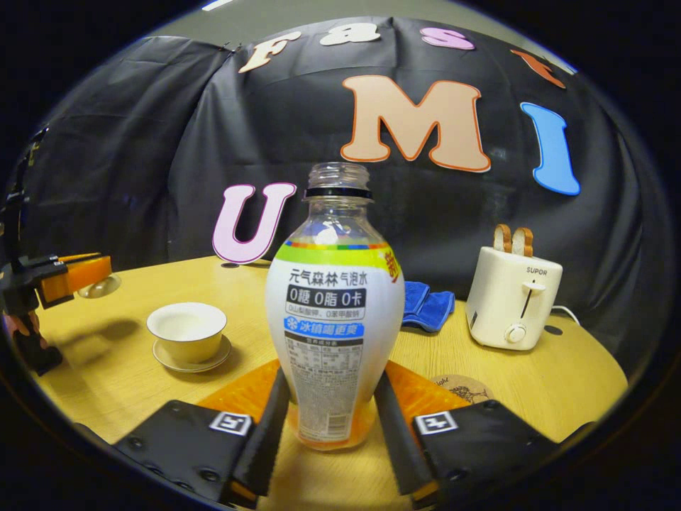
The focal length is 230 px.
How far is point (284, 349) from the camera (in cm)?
8.8
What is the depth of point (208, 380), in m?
0.19
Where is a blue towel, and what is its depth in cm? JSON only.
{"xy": [415, 288], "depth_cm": 42.4}
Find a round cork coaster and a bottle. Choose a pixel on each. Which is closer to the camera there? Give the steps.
Round cork coaster: at (465, 387), depth ≈ 19.8 cm
Bottle: at (336, 277), depth ≈ 7.8 cm
Depths: 7.8 < 19.8
Closer to the camera: bottle
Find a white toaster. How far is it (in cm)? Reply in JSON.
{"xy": [516, 279], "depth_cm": 25.6}
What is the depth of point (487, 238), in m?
0.46
